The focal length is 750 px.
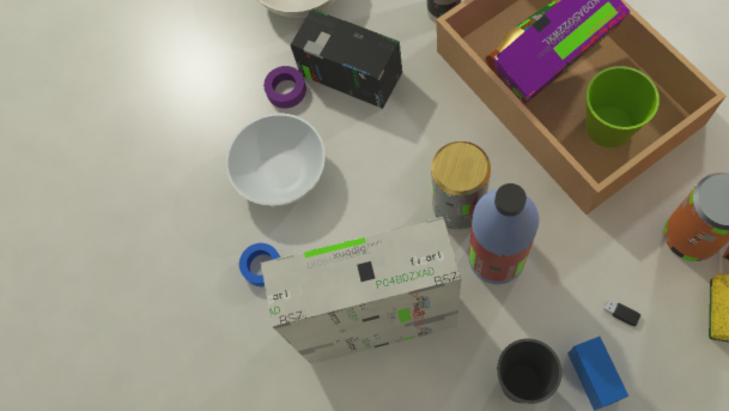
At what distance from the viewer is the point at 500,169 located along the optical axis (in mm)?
955

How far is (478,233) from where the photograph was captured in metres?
0.781

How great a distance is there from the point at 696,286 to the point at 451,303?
12.59 inches

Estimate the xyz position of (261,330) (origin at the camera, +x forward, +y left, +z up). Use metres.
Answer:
(0.912, 0.124, -0.150)

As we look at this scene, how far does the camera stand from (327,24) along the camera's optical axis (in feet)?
3.165

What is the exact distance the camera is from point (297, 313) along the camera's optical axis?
69.3 cm

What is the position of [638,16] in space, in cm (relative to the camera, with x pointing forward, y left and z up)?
(92.9, -34.1, 23.5)

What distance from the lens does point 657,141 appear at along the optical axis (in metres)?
0.868

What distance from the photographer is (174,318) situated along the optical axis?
3.043 feet

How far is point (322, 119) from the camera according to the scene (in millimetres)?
1005

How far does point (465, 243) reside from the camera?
0.925m

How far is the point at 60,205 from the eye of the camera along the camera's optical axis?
99.6cm

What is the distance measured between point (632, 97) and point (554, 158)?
135mm

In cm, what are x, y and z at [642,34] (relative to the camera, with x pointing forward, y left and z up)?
(93.6, -34.8, 21.5)
